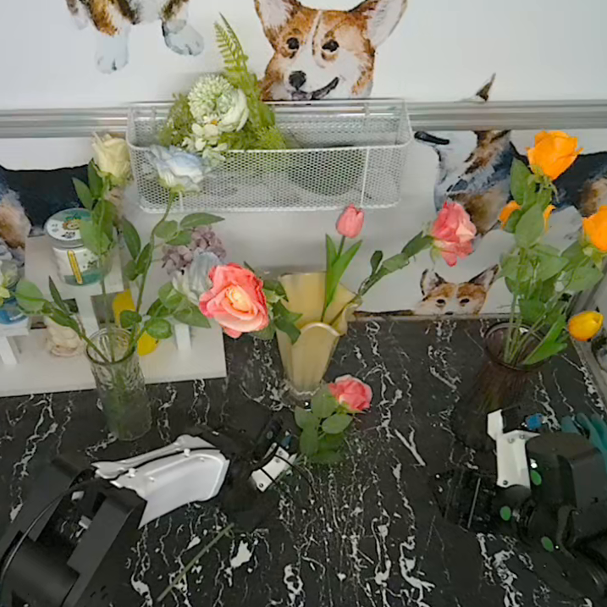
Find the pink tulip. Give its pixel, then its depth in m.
(349, 222), 0.905 m
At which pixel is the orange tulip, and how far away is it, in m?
(583, 327), 0.807 m
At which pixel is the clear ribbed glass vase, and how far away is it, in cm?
(127, 409), 101.1 cm
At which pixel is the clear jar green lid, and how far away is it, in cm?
(73, 260), 93.3 cm
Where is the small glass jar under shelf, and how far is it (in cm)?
(57, 341), 117.4 cm
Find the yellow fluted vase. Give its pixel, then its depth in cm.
(308, 360), 100.7 cm
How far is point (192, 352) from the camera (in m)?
1.174
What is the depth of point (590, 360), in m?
1.246
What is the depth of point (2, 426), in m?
1.089
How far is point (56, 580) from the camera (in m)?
0.515
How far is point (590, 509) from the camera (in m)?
0.586
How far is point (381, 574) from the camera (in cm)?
91.6
